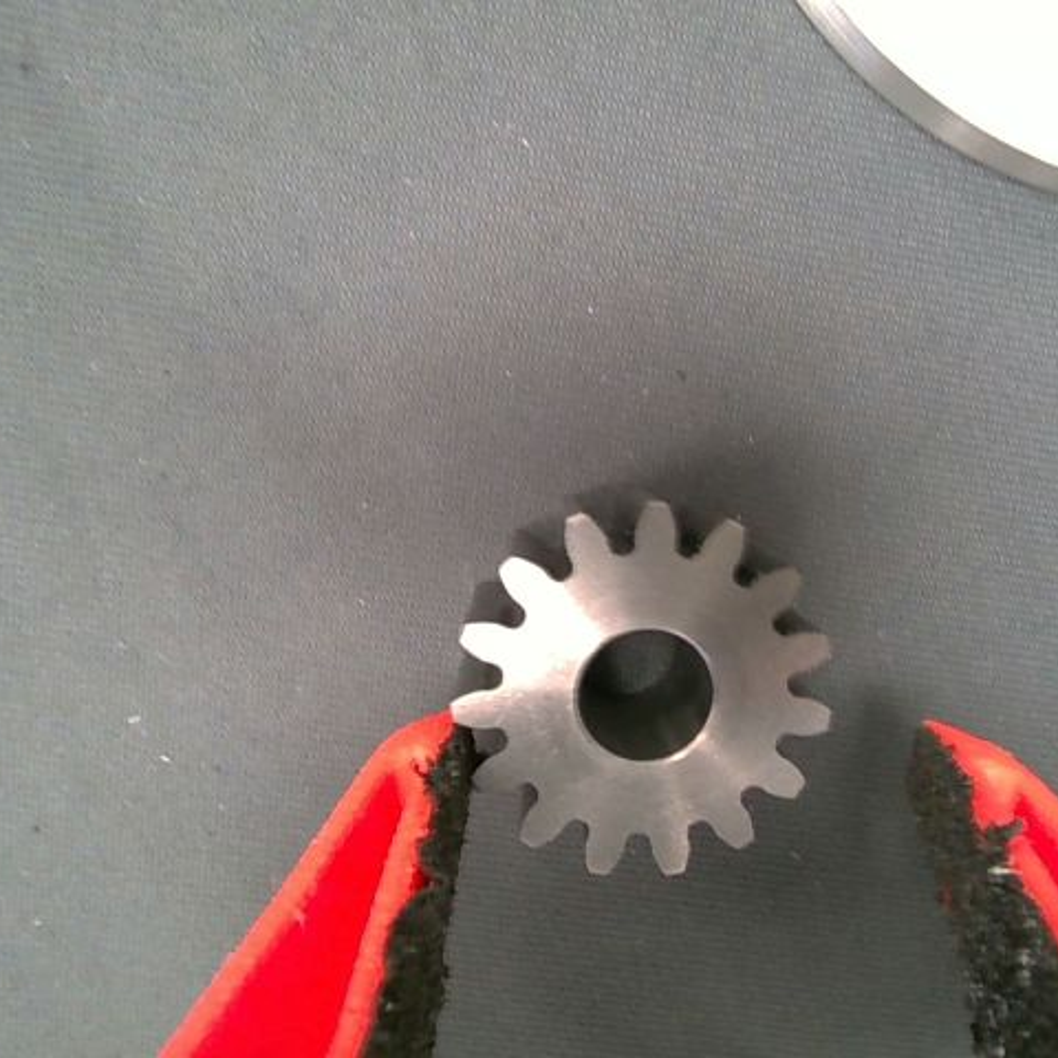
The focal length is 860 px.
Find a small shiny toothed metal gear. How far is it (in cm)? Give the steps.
Location: (583, 754)
Endpoints: (640, 514), (640, 832)
Span in the image = 832 − 514 = 318 px
True span ≈ 3.3 cm
Distance = focal length × true span ÷ span in the image = 860 × 3.3 ÷ 318 = 8.9 cm
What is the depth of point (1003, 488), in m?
0.114
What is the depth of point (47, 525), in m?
0.102
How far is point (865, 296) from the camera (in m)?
0.109
